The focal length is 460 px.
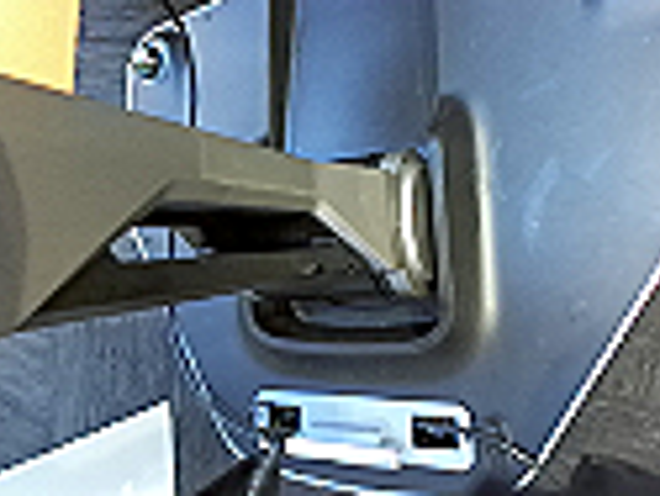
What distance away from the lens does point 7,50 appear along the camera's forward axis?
1.145m

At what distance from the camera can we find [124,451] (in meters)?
0.731

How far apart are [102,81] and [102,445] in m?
0.742

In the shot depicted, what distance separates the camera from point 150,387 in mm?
957

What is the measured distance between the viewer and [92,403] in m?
1.046

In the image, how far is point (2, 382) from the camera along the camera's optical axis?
120.2 cm

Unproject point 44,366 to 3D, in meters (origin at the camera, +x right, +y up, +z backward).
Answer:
(-0.679, -0.284, -1.118)

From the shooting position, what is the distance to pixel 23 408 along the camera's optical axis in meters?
1.167

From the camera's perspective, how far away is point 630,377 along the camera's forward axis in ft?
1.852

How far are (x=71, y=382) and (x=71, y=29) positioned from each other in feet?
2.613

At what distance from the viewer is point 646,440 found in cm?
55.8

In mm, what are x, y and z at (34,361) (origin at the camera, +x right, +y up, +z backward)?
(-716, -276, -1138)

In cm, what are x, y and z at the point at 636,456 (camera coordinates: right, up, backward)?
(38.7, -26.3, -56.2)

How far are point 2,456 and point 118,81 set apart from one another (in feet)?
3.334

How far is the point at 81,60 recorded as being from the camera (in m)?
1.039
